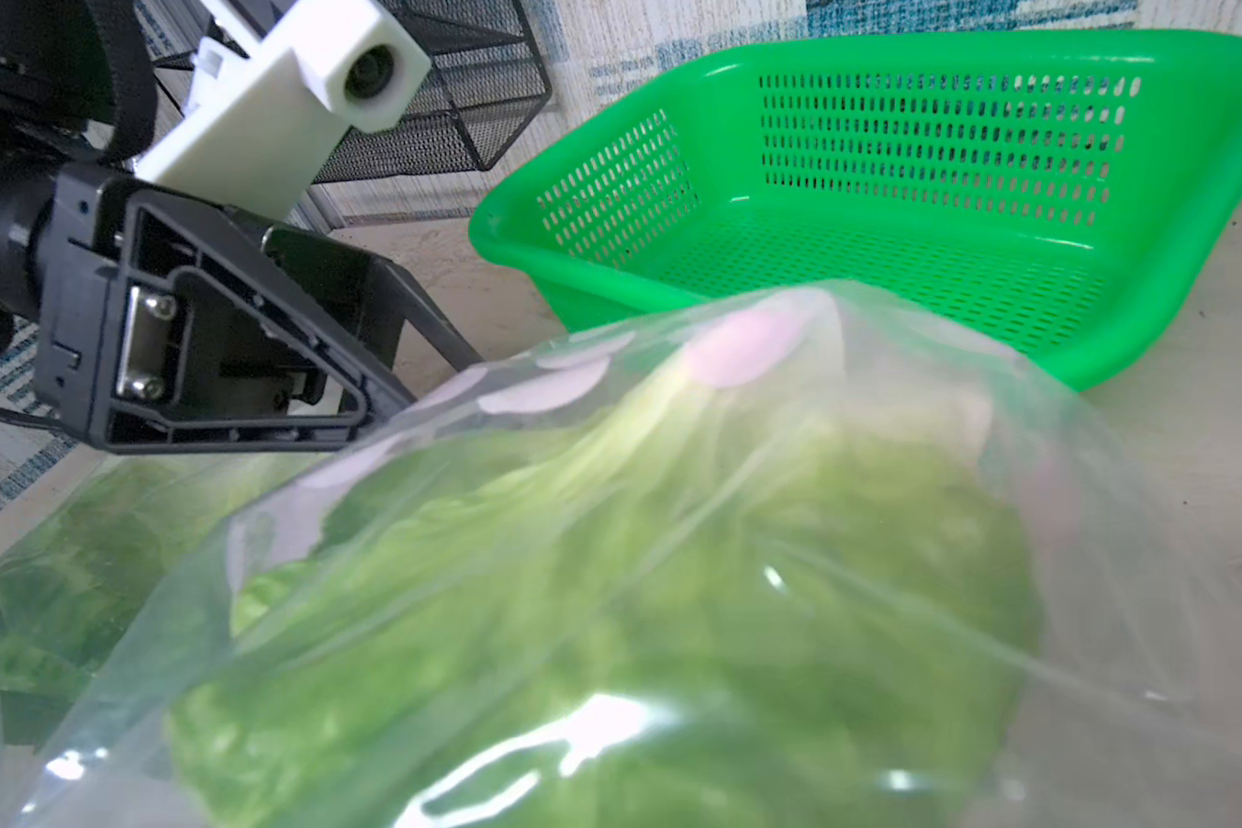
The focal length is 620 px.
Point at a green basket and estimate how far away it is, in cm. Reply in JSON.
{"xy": [1019, 178], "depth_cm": 38.4}
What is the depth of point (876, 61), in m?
0.40
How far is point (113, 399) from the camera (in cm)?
17.0
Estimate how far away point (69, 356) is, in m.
0.17
